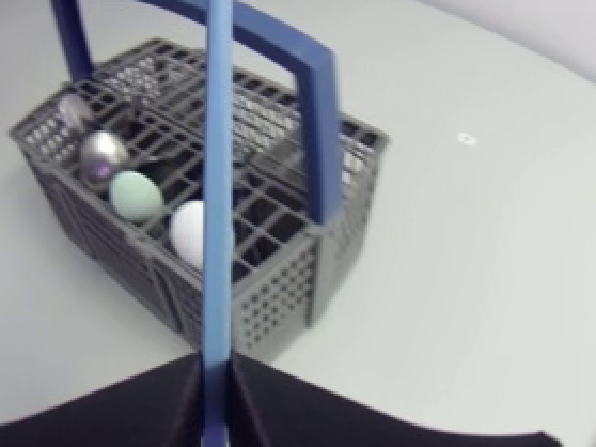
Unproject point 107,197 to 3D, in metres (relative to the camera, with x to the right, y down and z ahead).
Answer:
(-0.108, -0.015, 0.264)

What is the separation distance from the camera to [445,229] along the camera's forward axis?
399 mm

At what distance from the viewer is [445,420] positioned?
29.7 centimetres

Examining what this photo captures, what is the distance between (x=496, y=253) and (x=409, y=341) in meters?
0.116

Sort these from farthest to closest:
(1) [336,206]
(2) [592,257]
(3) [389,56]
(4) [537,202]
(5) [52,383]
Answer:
(3) [389,56] → (4) [537,202] → (2) [592,257] → (5) [52,383] → (1) [336,206]

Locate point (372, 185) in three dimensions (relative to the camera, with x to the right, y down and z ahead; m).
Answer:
(0.047, -0.024, 0.299)

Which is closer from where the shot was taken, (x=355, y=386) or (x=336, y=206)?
(x=336, y=206)

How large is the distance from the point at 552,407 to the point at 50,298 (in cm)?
39.2

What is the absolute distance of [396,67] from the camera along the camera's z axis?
554mm

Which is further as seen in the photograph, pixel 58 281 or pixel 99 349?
pixel 58 281

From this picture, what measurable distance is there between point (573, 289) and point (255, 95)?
0.301 m

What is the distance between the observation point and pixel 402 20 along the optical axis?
0.636m

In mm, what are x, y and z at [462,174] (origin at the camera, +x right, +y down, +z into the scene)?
(157, -46, 441)

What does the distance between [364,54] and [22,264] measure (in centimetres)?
44.9

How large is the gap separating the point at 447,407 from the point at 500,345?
66 mm

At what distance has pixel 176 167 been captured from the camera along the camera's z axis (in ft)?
0.874

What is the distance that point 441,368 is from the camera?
320mm

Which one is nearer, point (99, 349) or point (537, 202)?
point (99, 349)

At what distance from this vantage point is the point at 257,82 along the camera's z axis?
323 millimetres

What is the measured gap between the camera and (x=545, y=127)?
0.497 metres

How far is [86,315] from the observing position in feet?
1.109

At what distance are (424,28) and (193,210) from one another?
540 millimetres

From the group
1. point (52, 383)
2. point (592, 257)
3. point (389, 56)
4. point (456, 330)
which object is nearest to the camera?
point (52, 383)
